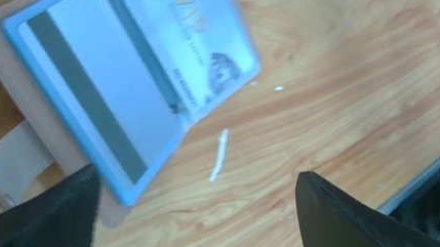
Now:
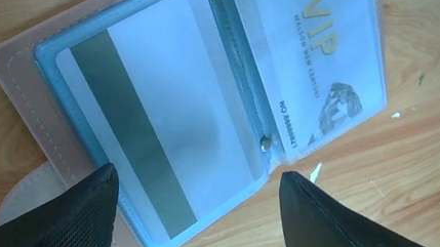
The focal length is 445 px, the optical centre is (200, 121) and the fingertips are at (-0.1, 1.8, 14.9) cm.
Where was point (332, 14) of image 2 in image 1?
[196, 1]
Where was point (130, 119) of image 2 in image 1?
[80, 80]
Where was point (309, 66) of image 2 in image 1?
[189, 40]
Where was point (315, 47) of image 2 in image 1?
[190, 26]
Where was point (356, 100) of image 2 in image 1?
[234, 66]
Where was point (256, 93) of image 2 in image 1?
[155, 66]
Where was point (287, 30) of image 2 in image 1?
[166, 15]
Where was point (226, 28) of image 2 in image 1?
[122, 18]
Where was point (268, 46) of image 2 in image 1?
[155, 28]
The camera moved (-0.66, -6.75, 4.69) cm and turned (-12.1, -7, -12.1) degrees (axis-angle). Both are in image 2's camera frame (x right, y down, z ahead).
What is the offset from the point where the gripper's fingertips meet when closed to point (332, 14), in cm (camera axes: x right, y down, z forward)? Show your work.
Match in image 1: (196, 1)
Lens distortion: small
Without the rotation = (196, 1) rotated by (12.1, 7, 12.1) degrees = (291, -101)
Parallax in y = -101 - 14 = -115 px
Pixels from centre = -101 - 121 = -222 px
Depth = (focal length * move down - pixels from centre * move ahead) / parallax = (445 * (-6.75) - (-222) * 4.69) / (-115) = (-3003.75 - (-1041.18)) / (-115) = -1962.57 / (-115) = 17.1 cm
Right of the camera = (x - centre x) * depth / focal length = (332 - 200) * 17.1 / 445 = 5.1 cm
Down from the camera = (y - centre y) * depth / focal length = (14 - 121) * 17.1 / 445 = -4.1 cm
Offset = (right, down, depth) - fingertips = (5.1, -4.1, 17.1) - (-0.1, 1.8, 14.9) = (5.2, -5.9, 2.2) cm
Between the fingers? no
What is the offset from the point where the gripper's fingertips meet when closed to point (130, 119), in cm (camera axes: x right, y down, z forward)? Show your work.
Match in image 1: (80, 80)
Lens distortion: small
Without the rotation = (80, 80) rotated by (12.1, 7, 12.1) degrees = (154, -35)
Parallax in y = -35 - 119 = -154 px
Pixels from centre = -35 - 121 = -156 px
Depth = (focal length * move down - pixels from centre * move ahead) / parallax = (445 * (-6.75) - (-156) * 4.69) / (-154) = (-3003.75 - (-731.64)) / (-154) = -2272.11 / (-154) = 14.8 cm
Right of the camera = (x - centre x) * depth / focal length = (130 - 200) * 14.8 / 445 = -2.3 cm
Down from the camera = (y - centre y) * depth / focal length = (119 - 121) * 14.8 / 445 = -0.1 cm
Offset = (right, down, depth) - fingertips = (-2.3, -0.1, 14.8) - (-0.1, 1.8, 14.9) = (-2.2, -1.9, -0.1) cm
Between the fingers? maybe
